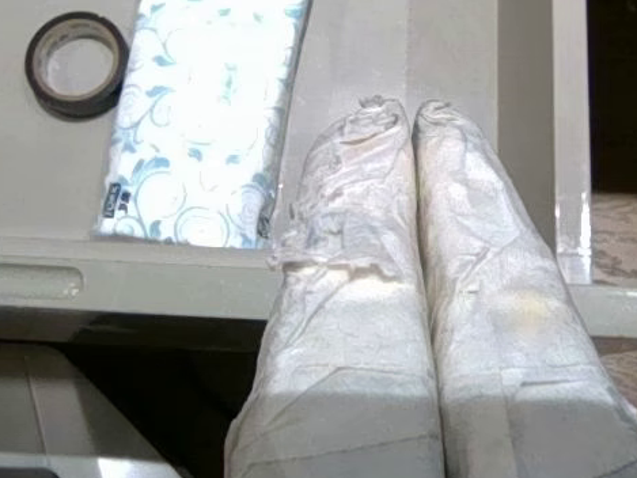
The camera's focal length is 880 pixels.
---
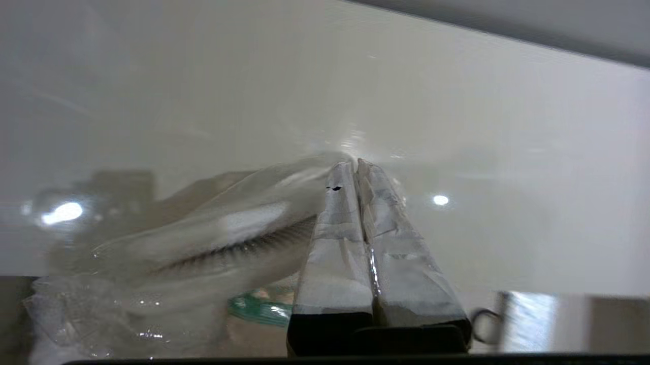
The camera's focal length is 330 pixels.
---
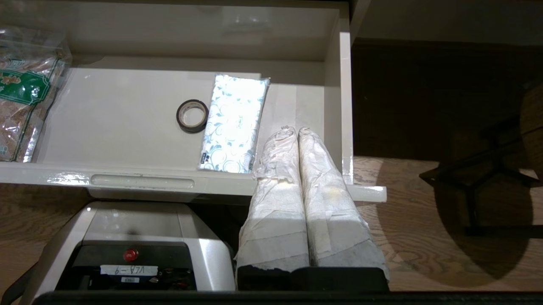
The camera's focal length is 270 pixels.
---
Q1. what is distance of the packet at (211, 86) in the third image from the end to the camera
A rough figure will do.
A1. I'd estimate 51 cm.

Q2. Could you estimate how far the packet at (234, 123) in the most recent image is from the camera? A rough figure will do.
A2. 51 cm.

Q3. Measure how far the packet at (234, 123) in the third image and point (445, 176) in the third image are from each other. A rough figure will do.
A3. Just about 73 cm.

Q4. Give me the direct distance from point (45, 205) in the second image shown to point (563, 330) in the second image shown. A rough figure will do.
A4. Roughly 96 cm in a straight line.

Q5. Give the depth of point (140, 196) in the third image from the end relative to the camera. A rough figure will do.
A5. I'd estimate 50 cm.

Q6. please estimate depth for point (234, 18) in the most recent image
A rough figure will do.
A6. Point (234, 18) in the most recent image sits about 46 cm away.

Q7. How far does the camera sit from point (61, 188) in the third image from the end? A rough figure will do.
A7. 54 cm from the camera.

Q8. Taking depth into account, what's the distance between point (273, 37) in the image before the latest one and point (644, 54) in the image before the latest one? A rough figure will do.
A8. My estimate is 59 cm.

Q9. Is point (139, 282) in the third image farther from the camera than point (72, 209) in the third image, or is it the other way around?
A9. I'd go with point (72, 209) in the third image.

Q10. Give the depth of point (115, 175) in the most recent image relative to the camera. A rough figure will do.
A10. The camera is 32 cm from point (115, 175) in the most recent image.

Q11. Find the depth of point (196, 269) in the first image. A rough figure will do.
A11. About 32 cm.

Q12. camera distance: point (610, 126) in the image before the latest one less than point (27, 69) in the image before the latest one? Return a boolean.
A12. False

